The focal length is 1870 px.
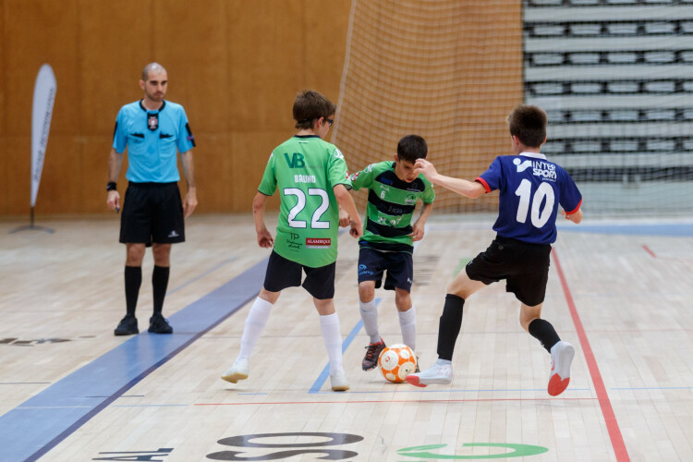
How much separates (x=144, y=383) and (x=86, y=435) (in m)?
1.88

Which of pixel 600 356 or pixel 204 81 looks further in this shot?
pixel 204 81

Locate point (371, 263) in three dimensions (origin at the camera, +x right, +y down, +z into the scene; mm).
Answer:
(136, 176, 10047)

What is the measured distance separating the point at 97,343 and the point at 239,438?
4.50m

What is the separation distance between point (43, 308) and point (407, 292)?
543cm

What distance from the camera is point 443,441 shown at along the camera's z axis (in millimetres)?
7273

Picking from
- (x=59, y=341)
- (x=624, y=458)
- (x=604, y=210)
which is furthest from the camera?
(x=604, y=210)

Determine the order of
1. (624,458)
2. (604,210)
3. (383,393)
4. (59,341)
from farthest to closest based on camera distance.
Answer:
1. (604,210)
2. (59,341)
3. (383,393)
4. (624,458)

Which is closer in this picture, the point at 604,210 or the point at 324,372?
the point at 324,372

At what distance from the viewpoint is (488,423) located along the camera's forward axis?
778 centimetres

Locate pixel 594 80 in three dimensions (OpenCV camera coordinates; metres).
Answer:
(4.24, -2.57, 31.98)

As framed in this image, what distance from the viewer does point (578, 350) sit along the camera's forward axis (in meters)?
10.7

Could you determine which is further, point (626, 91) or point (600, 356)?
point (626, 91)

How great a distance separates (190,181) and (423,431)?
17.3ft

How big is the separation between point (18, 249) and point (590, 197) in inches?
451

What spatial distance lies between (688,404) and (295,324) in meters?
5.00

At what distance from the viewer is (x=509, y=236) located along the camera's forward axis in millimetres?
8258

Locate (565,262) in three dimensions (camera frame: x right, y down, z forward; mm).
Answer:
(2227, 325, 19062)

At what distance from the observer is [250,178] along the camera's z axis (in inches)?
1211

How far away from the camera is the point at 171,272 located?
1852 centimetres

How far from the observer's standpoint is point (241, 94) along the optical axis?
101 feet

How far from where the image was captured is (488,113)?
3083 centimetres

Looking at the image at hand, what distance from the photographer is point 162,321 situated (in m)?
12.3
